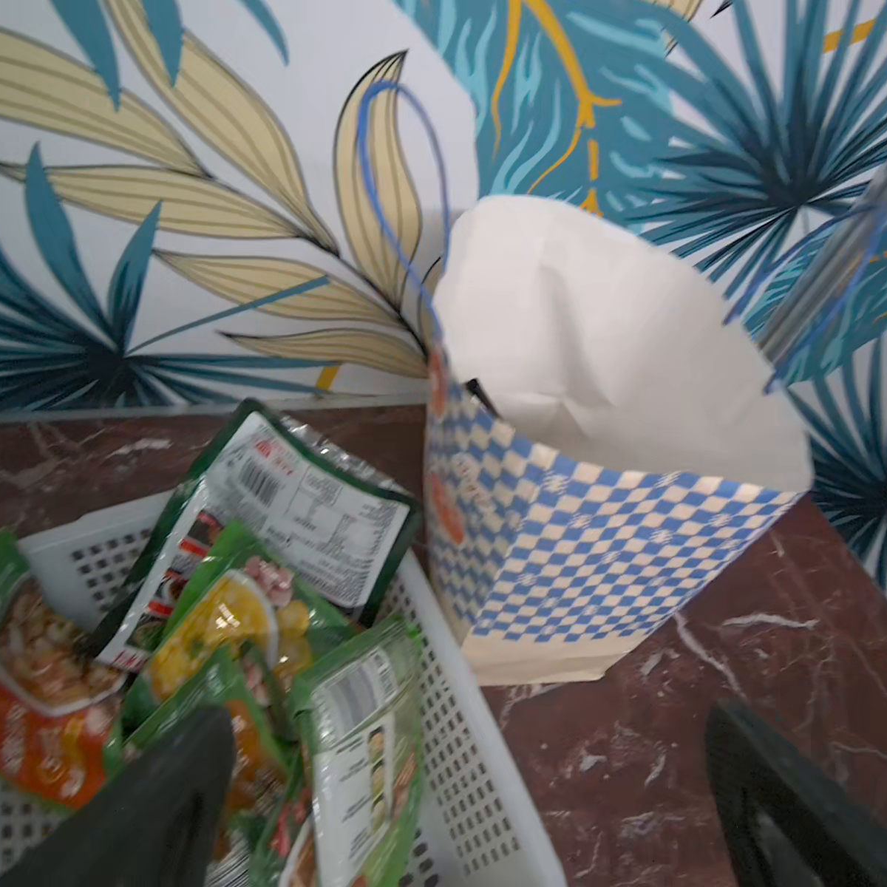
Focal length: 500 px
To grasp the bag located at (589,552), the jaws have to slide right.
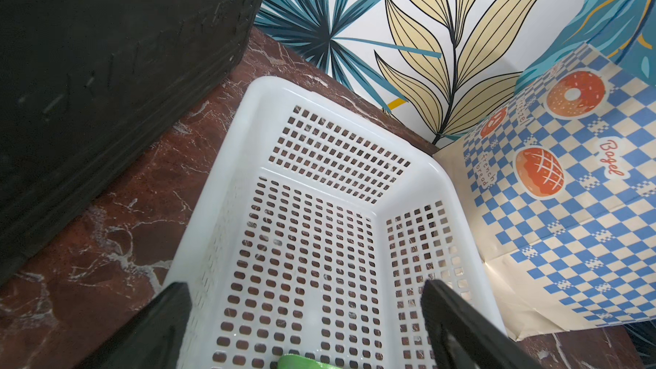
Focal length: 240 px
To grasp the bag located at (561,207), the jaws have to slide right.
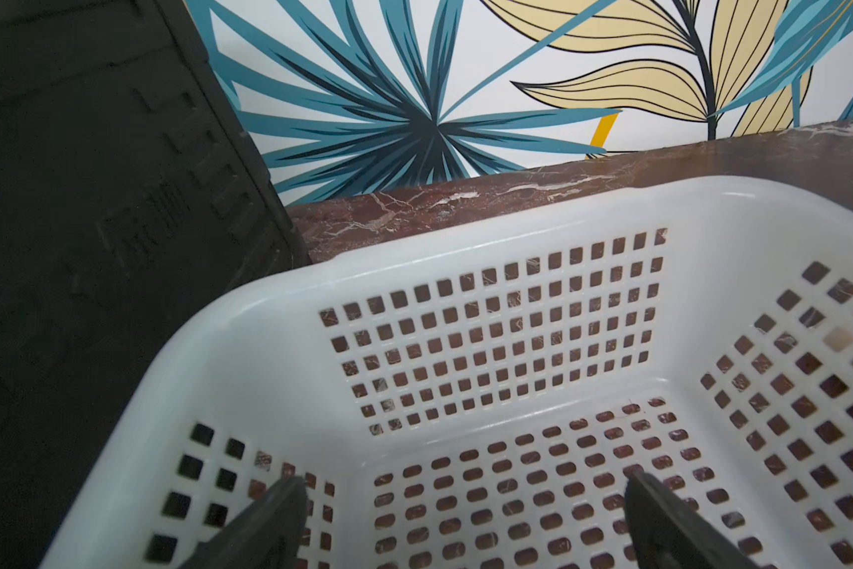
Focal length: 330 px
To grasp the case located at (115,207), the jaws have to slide left.
